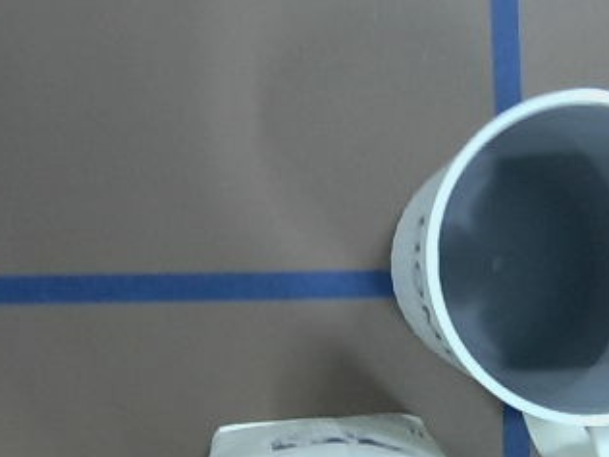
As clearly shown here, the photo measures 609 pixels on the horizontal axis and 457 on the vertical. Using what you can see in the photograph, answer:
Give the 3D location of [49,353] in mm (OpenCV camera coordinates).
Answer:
(-96, 47, 338)

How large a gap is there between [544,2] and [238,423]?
207 millimetres

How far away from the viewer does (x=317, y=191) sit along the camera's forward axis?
35.1cm

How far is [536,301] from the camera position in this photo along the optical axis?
1.122 ft

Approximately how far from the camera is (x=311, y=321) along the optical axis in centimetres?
34.6

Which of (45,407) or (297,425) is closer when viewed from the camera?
(297,425)

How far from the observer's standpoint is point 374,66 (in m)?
0.357

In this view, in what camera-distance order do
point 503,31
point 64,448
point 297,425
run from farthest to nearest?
point 503,31, point 64,448, point 297,425

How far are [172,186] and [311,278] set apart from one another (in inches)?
2.51

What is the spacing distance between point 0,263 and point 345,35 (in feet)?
0.519

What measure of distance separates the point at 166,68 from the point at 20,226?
0.081 metres

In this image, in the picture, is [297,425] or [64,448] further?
[64,448]

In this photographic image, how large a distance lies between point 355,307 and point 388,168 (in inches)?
2.21

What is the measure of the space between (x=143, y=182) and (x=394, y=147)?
0.321ft

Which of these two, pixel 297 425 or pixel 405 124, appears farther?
pixel 405 124

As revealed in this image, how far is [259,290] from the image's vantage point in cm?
34.5

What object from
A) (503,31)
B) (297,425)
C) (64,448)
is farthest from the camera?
(503,31)

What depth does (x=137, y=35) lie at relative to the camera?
35.0 cm

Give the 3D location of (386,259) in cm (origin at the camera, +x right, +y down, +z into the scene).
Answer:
(3.2, 1.2, 35.0)

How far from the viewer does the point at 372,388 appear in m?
0.346

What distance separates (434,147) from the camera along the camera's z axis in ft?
1.167

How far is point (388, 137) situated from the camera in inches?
13.98

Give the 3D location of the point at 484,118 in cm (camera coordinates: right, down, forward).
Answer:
(7.2, -4.4, 35.9)
